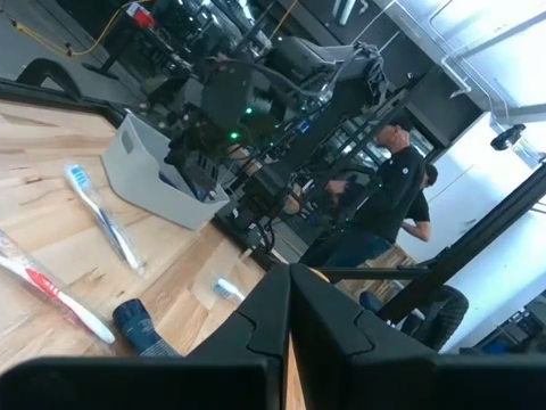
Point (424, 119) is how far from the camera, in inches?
203
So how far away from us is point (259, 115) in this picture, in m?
0.46
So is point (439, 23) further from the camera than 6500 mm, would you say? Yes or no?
no
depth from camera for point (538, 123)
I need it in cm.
422
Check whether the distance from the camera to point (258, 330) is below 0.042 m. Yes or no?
no
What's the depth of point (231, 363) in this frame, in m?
0.03
